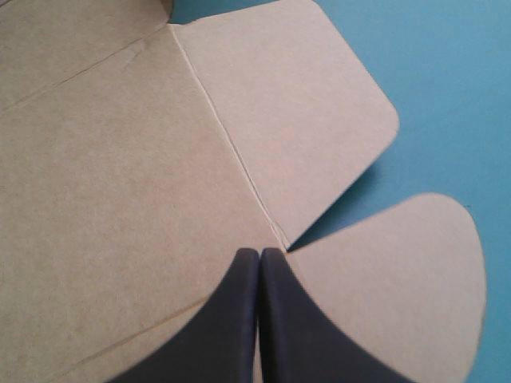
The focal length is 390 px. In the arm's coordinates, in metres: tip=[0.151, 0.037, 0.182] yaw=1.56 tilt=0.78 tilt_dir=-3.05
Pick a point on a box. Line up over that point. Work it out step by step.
Box: pixel (96, 199)
Going straight down, the gripper lands at: (274, 306)
Gap right in the image ~ -0.111 m
Gap up in the image ~ 0.063 m
Image right, in the arm's axes = (cos(yaw), sin(yaw)) = (cos(1.56), sin(1.56)) = (0.011, 1.000)
Image up, in the arm's axes = (-sin(yaw), cos(yaw)) = (-1.000, 0.011)
Move = gap right * image right + gap up * image up = -0.111 * (0.011, 1.000) + 0.063 * (-1.000, 0.011) = (-0.064, -0.110) m
Target = tip + move = (0.151, 0.037) + (-0.064, -0.110) = (0.087, -0.073) m
Distance to move = sqrt((-0.064)**2 + (-0.110)**2) = 0.127 m
Lined up already (within 0.02 m)? 0.127 >= 0.02, so no
